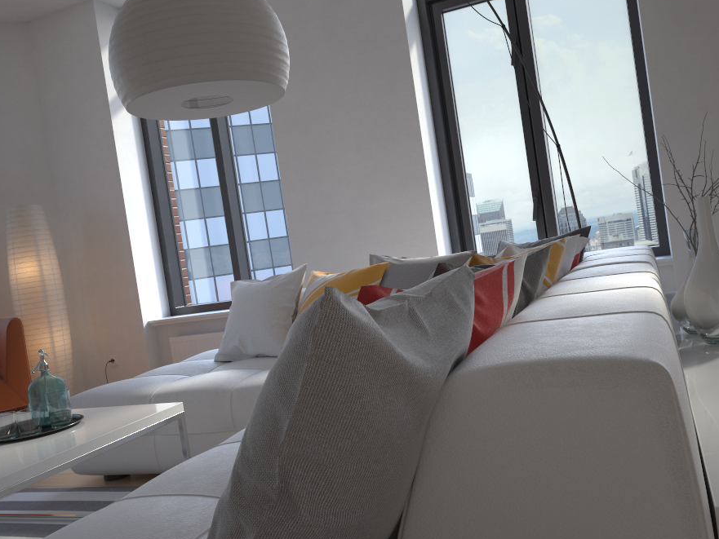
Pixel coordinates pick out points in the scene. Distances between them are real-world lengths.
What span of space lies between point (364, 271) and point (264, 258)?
210 cm

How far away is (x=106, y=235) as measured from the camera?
212 inches

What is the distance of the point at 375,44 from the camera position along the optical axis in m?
4.51

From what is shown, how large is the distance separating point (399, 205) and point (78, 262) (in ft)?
8.56

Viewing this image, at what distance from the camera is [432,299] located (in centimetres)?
102

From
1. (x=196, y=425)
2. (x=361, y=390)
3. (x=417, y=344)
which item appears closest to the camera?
(x=361, y=390)

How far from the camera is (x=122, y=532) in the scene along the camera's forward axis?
4.33 feet

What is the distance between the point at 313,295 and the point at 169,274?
2.44 meters

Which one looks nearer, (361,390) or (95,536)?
(361,390)

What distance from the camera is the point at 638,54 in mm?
4290

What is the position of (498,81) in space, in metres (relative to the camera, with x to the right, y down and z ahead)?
(0.90, -1.22, 4.72)

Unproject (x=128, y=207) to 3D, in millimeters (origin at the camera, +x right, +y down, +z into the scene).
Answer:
(-1714, -460, 5338)

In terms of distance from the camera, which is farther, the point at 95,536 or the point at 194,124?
the point at 194,124

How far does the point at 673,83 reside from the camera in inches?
155

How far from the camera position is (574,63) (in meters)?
4.54

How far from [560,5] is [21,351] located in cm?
393

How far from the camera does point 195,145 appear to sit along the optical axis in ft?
18.3

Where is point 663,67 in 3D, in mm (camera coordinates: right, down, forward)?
(1634, -1089, 3940)

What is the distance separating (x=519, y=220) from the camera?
4.74 metres

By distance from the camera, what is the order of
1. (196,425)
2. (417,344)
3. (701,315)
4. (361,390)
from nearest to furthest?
(361,390), (417,344), (701,315), (196,425)

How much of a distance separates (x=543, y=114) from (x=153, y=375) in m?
2.87

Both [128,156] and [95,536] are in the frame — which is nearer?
[95,536]

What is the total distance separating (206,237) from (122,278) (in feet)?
2.32
